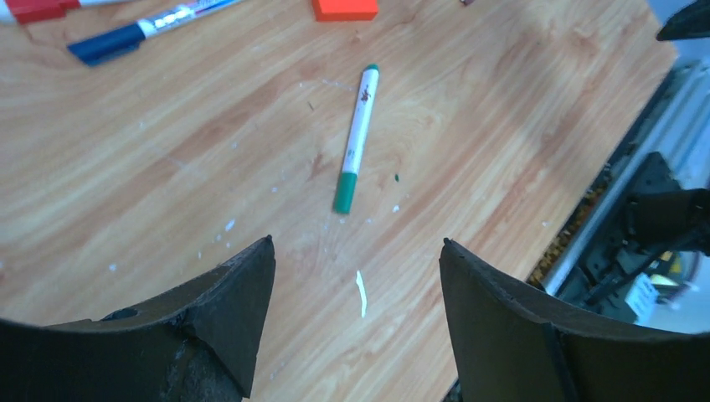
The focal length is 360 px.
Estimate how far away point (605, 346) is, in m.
0.050
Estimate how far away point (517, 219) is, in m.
0.341
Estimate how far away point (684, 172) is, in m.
0.457
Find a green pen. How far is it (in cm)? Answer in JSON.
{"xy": [371, 74], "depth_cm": 28.4}
